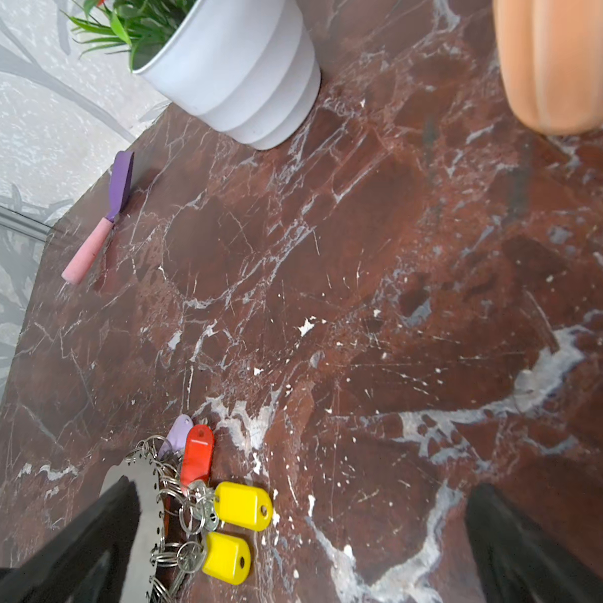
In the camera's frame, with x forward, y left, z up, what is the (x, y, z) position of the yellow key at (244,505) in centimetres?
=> [21.6, 3.3, -12.0]
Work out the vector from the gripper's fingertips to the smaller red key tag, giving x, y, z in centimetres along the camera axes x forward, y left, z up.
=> [15.6, 7.2, -5.7]
